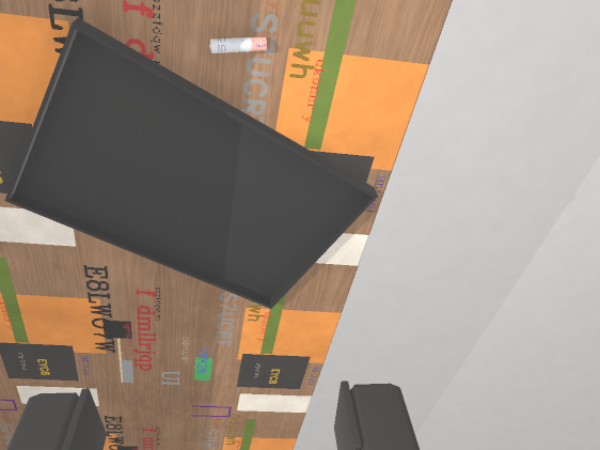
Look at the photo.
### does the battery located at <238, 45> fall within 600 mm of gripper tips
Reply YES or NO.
YES

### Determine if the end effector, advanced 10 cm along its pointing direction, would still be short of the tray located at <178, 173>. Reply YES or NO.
YES

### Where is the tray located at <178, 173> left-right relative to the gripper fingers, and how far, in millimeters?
left 58 mm

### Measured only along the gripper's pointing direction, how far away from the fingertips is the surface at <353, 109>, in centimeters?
30.8 cm

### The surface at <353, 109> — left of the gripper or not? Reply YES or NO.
NO

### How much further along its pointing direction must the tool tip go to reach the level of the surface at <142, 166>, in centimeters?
30.3 cm

